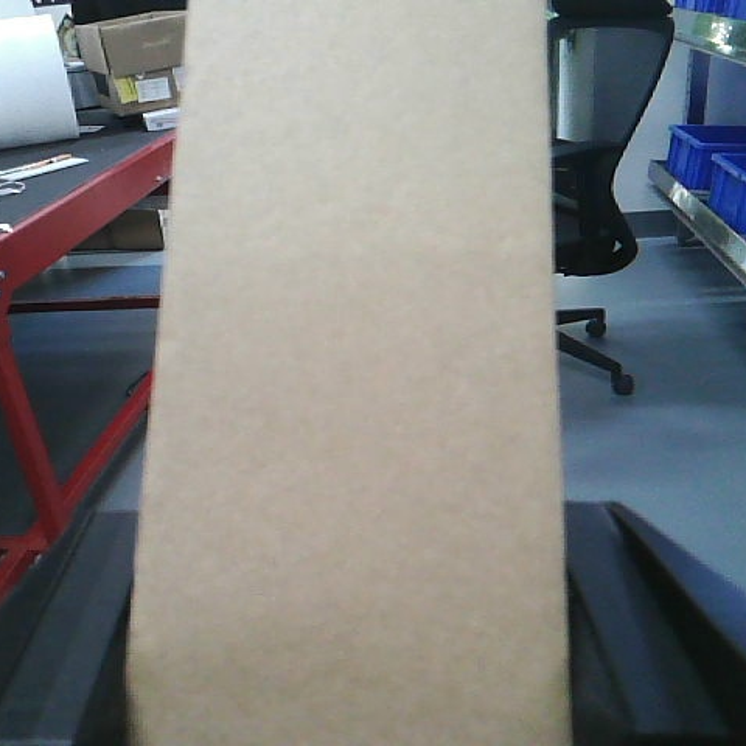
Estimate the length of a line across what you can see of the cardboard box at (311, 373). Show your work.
Actual size ≈ 4.5 cm
Edges: (156, 373), (557, 373)
Apparent size = 557 - 156 = 401 px
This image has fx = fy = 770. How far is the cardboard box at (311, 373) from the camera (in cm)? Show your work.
Depth = focal length × actual size / apparent size = 770 × 4.5 / 401 = 8.6 cm
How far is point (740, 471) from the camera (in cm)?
178.0
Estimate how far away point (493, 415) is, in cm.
8.3
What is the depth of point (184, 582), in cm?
8.3
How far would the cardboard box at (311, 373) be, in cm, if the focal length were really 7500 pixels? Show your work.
Depth = focal length × actual size / apparent size = 7500 × 4.5 / 401 = 84.2 cm
